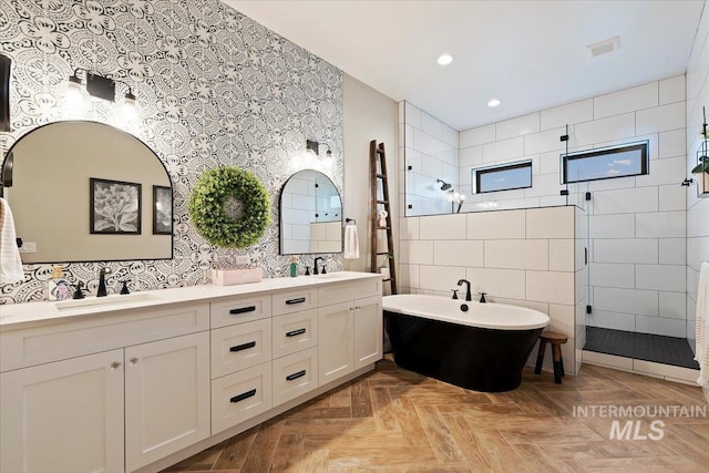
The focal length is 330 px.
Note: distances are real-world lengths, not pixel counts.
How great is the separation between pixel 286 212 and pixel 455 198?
86.7 inches

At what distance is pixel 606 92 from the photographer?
3.73 m

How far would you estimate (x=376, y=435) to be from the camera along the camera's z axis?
201 centimetres

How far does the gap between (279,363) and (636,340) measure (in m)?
3.58

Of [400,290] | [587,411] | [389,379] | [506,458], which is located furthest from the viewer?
[400,290]

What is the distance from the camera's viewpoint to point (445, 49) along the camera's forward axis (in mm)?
2920

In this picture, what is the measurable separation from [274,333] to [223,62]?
1982 mm

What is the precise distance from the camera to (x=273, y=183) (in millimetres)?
2730

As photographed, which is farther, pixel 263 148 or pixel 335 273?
pixel 335 273

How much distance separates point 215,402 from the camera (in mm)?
1824

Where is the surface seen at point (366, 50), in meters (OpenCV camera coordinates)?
(0.10, -1.67, 2.94)

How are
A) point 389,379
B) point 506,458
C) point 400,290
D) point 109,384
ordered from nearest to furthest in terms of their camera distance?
point 109,384
point 506,458
point 389,379
point 400,290

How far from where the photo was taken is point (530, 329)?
7.79 feet

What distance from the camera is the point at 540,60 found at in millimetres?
3076

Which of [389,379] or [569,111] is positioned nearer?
[389,379]

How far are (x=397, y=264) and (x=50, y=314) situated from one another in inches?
123

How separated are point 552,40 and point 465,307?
247 cm

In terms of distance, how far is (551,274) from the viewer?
9.68 feet

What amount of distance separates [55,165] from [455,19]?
9.24ft

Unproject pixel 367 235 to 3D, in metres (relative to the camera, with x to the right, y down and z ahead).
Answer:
(0.14, -0.01, 3.58)

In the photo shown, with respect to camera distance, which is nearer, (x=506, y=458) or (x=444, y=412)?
(x=506, y=458)

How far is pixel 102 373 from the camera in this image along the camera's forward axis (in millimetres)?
1458

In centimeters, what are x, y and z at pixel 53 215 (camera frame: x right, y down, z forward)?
(-159, -11, 174)
